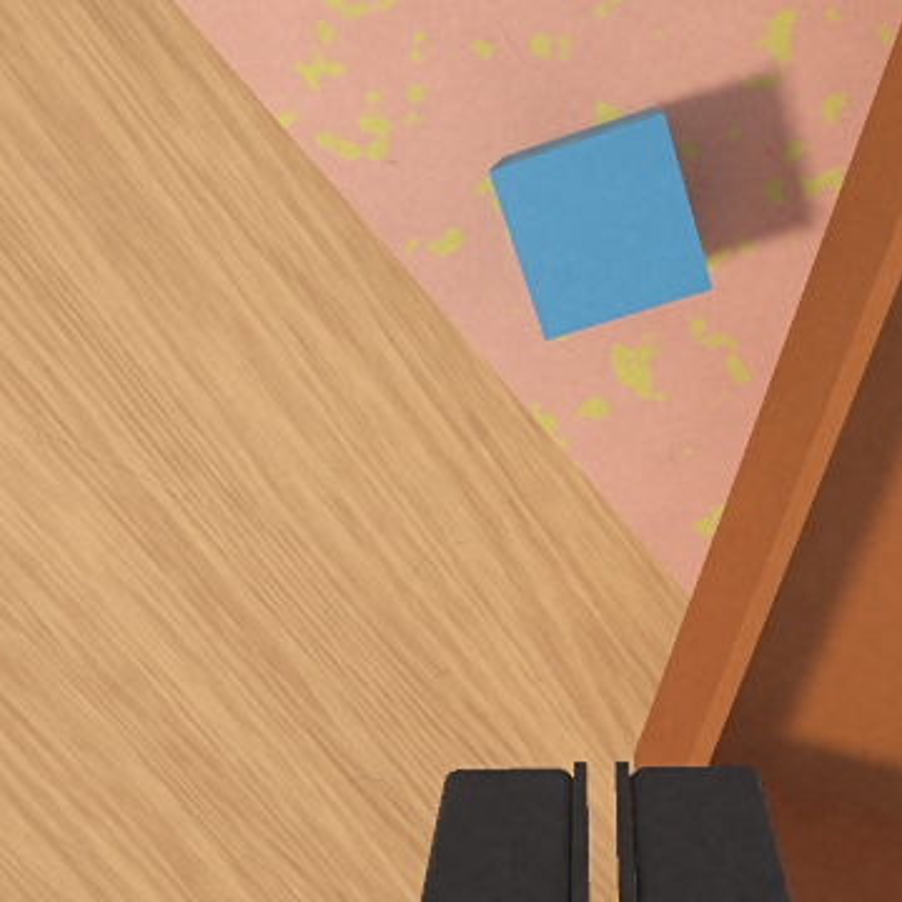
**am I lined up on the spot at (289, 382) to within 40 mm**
no

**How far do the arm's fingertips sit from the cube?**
~109 mm

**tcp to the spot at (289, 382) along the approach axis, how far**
~134 mm

